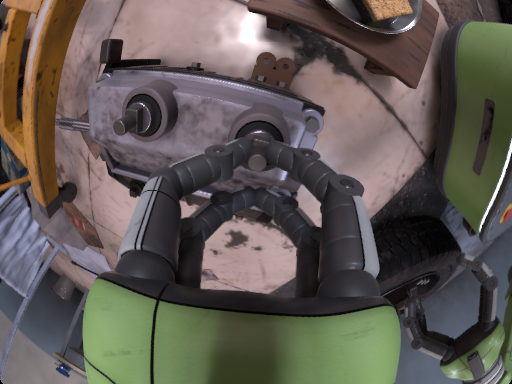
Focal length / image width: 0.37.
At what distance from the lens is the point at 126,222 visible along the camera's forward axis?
0.543 metres

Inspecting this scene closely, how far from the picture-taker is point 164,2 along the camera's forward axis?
7.88 inches

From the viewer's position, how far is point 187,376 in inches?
0.71

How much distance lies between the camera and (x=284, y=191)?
232 mm

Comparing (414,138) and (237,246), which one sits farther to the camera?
(237,246)

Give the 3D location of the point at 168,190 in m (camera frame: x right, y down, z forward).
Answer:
(-0.034, -0.001, 0.070)

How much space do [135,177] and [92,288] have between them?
0.225 metres

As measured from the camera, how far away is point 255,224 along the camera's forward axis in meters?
0.503

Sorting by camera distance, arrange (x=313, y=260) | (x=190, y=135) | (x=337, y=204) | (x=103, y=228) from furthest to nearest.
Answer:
(x=103, y=228) → (x=190, y=135) → (x=313, y=260) → (x=337, y=204)

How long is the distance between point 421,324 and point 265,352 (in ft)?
0.977

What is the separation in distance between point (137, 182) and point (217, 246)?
1.210 ft

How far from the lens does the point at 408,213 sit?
463 mm

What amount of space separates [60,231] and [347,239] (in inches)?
40.91

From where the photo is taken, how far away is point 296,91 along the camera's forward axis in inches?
12.11

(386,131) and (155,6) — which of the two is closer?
(155,6)

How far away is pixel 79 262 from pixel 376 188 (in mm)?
1666

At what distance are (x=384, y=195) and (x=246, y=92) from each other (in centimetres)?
44.8

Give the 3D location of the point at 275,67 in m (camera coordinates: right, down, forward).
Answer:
(0.032, -0.207, 0.271)

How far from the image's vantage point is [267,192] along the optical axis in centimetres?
13.6

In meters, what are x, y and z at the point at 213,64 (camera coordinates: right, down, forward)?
(-0.076, -0.228, 0.284)

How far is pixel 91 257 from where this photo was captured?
758 mm

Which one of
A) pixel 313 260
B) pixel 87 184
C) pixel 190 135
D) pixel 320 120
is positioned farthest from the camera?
pixel 87 184

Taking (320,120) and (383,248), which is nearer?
(320,120)
